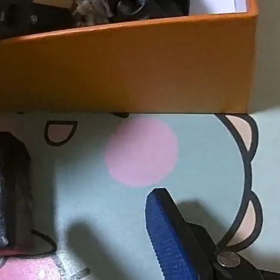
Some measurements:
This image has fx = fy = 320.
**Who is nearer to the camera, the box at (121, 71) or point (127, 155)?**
The box at (121, 71), it seems.

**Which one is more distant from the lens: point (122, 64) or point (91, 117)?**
It would be point (91, 117).

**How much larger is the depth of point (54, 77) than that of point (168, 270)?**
About 4.4 centimeters.

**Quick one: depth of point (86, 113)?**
It's about 17.4 centimeters away.

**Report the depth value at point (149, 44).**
It's about 11.3 centimeters away.

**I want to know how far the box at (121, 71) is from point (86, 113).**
I get 4.9 centimeters.

